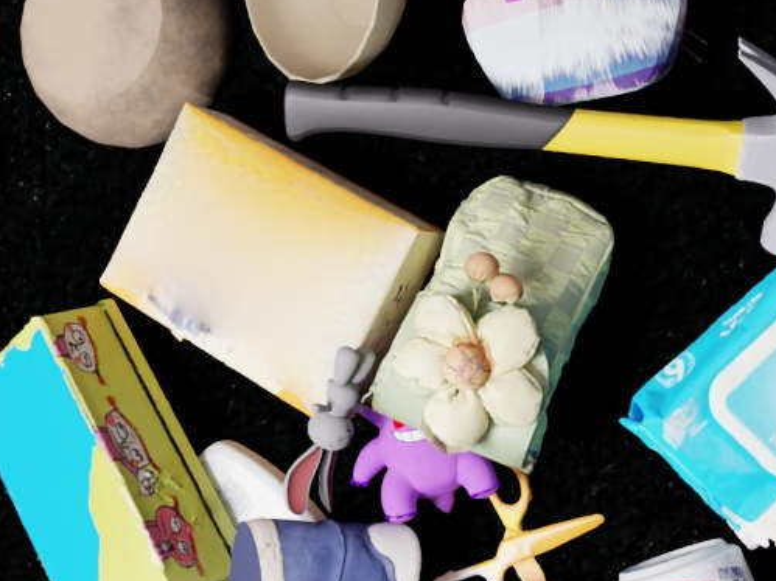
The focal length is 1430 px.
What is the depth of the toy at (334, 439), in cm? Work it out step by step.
Edges: (352, 347), (300, 517)
Actual size ~ 11.3 cm
Size in the image = sqrt((352 - 300)**2 + (517 - 347)**2) = 178 px
Distance = focal length * actual size / size in the image = 1430 * 11.3 / 178 = 90.8 cm
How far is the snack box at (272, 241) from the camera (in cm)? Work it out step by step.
Edges: (140, 195), (394, 334)
Actual size ~ 19.6 cm
Size in the image = sqrt((394 - 140)**2 + (334 - 195)**2) = 290 px
Distance = focal length * actual size / size in the image = 1430 * 19.6 / 290 = 96.6 cm
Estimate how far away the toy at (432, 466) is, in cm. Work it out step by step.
Edges: (360, 414), (497, 474)
Actual size ~ 9.7 cm
Size in the image = sqrt((497 - 360)**2 + (474 - 414)**2) = 150 px
Distance = focal length * actual size / size in the image = 1430 * 9.7 / 150 = 92.5 cm
